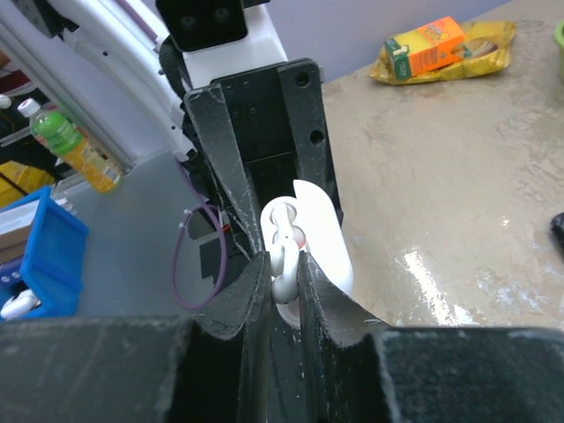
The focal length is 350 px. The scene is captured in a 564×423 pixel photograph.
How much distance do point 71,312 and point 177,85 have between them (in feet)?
1.48

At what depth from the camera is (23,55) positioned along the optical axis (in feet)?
1.99

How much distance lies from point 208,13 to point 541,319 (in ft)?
1.32

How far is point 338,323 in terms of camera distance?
0.240 feet

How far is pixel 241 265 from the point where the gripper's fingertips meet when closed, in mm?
374

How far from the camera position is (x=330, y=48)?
724 millimetres

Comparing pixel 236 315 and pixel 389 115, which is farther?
pixel 389 115

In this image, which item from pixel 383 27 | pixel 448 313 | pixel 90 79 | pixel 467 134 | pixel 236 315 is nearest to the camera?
pixel 236 315

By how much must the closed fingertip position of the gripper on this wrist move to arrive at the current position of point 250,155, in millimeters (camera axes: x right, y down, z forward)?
(-22, -55, 63)

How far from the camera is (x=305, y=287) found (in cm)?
10.0

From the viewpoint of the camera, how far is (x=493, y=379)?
0.099 feet

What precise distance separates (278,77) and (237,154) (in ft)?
0.16

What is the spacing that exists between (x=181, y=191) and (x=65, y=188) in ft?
1.21

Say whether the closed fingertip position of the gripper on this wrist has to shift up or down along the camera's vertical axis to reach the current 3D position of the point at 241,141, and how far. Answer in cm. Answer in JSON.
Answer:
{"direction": "up", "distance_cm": 6.3}

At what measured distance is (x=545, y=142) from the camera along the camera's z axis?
0.47 meters

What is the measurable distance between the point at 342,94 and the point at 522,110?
1.033 ft

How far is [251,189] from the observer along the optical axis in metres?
0.18

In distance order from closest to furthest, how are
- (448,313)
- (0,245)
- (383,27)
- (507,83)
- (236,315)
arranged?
(236,315), (448,313), (507,83), (0,245), (383,27)

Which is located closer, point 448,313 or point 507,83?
point 448,313

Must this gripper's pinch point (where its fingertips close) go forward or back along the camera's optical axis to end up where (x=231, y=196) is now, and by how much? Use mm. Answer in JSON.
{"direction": "forward", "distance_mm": 33}

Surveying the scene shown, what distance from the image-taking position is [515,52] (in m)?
0.60

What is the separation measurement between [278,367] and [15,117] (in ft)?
4.58

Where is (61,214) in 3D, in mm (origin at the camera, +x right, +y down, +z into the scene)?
(-417, -4, 628)

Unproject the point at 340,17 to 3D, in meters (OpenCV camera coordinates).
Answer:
(0.103, -0.398, 0.685)

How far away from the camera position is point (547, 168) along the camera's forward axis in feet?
1.46

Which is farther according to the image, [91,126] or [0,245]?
[91,126]

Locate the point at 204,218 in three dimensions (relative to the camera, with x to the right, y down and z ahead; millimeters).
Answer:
(-147, 2, 600)
